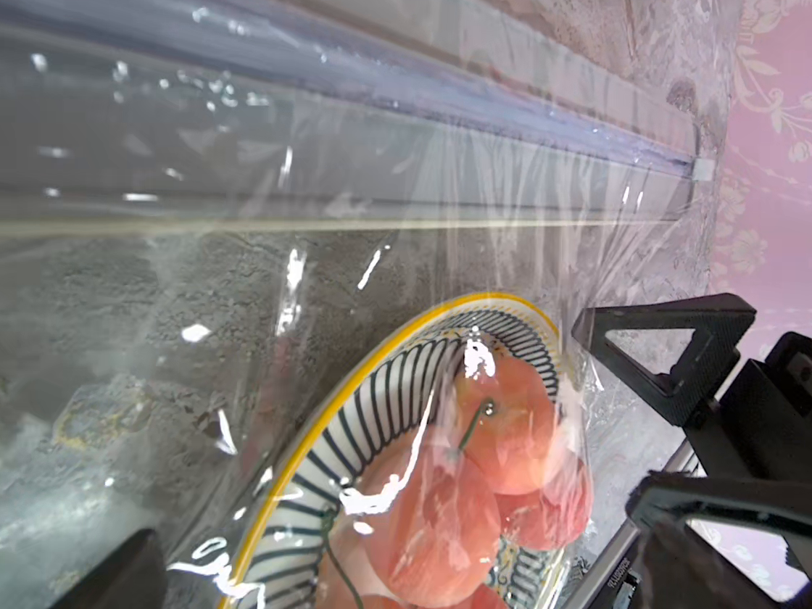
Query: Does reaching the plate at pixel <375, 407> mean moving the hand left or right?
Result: left
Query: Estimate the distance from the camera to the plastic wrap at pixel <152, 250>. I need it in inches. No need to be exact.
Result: 5in
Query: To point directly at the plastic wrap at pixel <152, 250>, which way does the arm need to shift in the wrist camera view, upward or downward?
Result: up
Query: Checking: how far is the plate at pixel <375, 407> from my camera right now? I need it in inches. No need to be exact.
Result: 7in
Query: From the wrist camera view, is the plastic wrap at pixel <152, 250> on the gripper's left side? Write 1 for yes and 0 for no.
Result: 1
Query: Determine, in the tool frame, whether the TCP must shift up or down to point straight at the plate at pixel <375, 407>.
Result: down
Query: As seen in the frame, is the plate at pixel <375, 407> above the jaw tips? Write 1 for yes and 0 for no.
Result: 1
